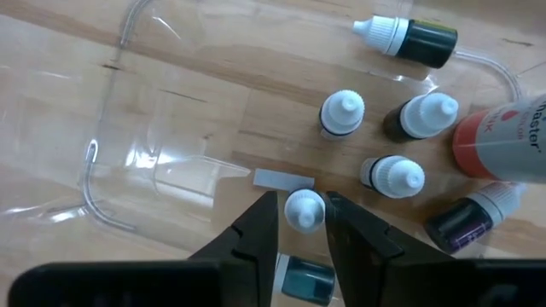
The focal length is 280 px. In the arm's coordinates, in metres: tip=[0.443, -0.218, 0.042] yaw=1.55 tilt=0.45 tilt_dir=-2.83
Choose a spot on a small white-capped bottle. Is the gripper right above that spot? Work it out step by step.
Small white-capped bottle: at (304, 210)
Spot straight below the gripper: (304, 201)
Error right in the image ≈ 0.000 m
Error up in the image ≈ -0.003 m
Image right, in the arm's axes = (cos(yaw), sin(yaw)) = (cos(1.55), sin(1.55)) = (0.021, 1.000)
Image up, in the arm's axes = (-sin(yaw), cos(yaw)) = (-1.000, 0.021)
Move = error right * image right + error up * image up = 0.000 * (0.021, 1.000) + (-0.003) * (-1.000, 0.021) = (0.003, 0.000) m
New position = tip + move = (0.443, -0.218) + (0.003, 0.000) = (0.446, -0.218) m
Distance to move = sqrt(0.003^2 + 0.000^2) = 0.003 m
Lined up (within 0.02 m)? 0.003 < 0.02, so yes
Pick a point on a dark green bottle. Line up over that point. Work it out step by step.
Dark green bottle: at (409, 37)
Spot straight below the gripper: (304, 201)
Error right in the image ≈ 0.049 m
Error up in the image ≈ 0.077 m
Image right, in the arm's axes = (cos(yaw), sin(yaw)) = (cos(1.55), sin(1.55)) = (0.021, 1.000)
Image up, in the arm's axes = (-sin(yaw), cos(yaw)) = (-1.000, 0.021)
Move = error right * image right + error up * image up = 0.049 * (0.021, 1.000) + 0.077 * (-1.000, 0.021) = (-0.076, 0.051) m
New position = tip + move = (0.443, -0.218) + (-0.076, 0.051) = (0.367, -0.167) m
Distance to move = sqrt((-0.076)^2 + 0.051^2) = 0.092 m
Already lined up (within 0.02 m)? 0.092 >= 0.02, so no
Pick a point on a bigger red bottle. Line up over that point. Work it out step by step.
Bigger red bottle: at (503, 140)
Spot straight below the gripper: (304, 201)
Error right in the image ≈ 0.078 m
Error up in the image ≈ 0.024 m
Image right, in the arm's axes = (cos(yaw), sin(yaw)) = (cos(1.55), sin(1.55)) = (0.021, 1.000)
Image up, in the arm's axes = (-sin(yaw), cos(yaw)) = (-1.000, 0.021)
Move = error right * image right + error up * image up = 0.078 * (0.021, 1.000) + 0.024 * (-1.000, 0.021) = (-0.022, 0.079) m
New position = tip + move = (0.443, -0.218) + (-0.022, 0.079) = (0.421, -0.139) m
Distance to move = sqrt((-0.022)^2 + 0.079^2) = 0.082 m
Already lined up (within 0.02 m)? 0.082 >= 0.02, so no
